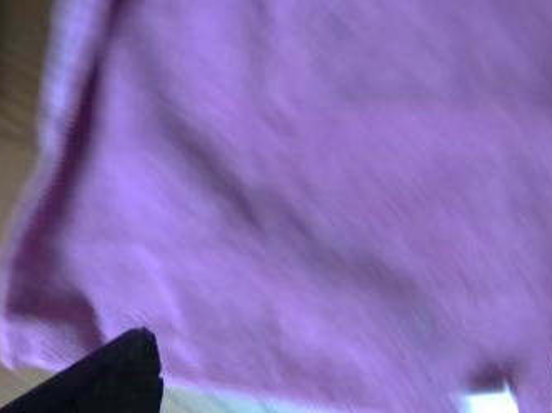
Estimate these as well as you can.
> With a forward move of 15 cm, do the fingertips end up beyond where they'd be level with the white tag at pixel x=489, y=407? Reply YES or NO.
YES.
> Is the white tag to the right of the parallel jaws? Reply YES or NO.
YES.
> what vertical direction in the picture gets the gripper away from the white tag, down or up?
Up.
> Which side of the image would the purple fabric at pixel x=327, y=199 move toward on its way to the white tag, the left or the right?
Right.
> With respect to the picture, does the purple fabric at pixel x=327, y=199 head down or up to reach the white tag?
Down.
> Would advancing the gripper 26 cm along its pointing direction leave the fingertips short of the point level with the purple fabric at pixel x=327, y=199? Reply YES or NO.
NO.
